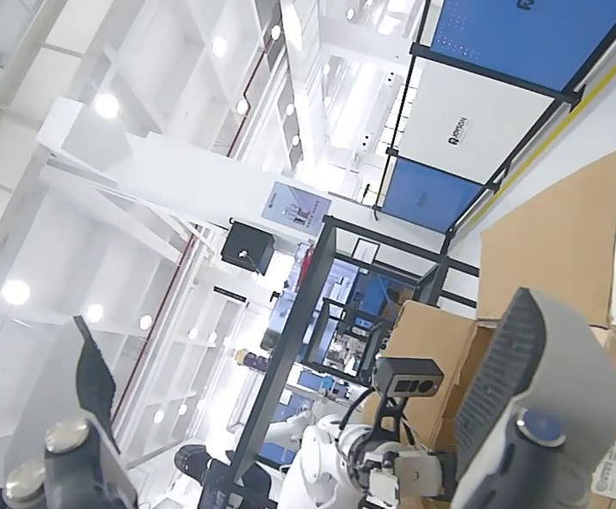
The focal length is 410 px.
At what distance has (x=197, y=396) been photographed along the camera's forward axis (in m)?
5.832

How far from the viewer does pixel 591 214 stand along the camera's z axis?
30.0 cm

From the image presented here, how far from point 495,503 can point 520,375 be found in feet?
0.083

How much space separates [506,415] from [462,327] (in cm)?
56.8

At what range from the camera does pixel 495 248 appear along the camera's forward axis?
1.724 ft

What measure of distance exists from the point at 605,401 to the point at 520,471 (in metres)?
0.024

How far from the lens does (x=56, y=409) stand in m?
0.084

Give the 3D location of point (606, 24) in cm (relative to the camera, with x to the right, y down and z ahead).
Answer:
(166.4, -128.1, 225.2)

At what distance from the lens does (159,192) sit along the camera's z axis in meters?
4.141

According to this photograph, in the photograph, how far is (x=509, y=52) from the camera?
268.5 cm

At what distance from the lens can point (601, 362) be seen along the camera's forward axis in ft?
0.254

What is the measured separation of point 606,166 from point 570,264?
0.263 ft

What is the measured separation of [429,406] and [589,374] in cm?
53.6

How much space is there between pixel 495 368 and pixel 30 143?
4033mm

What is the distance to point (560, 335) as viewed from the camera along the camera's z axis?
0.260 ft

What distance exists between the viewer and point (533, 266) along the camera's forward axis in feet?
1.296

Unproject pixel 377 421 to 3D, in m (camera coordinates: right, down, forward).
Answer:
(0.074, 0.191, 0.453)

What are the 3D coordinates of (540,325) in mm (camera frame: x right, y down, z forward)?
(47, 15, 82)
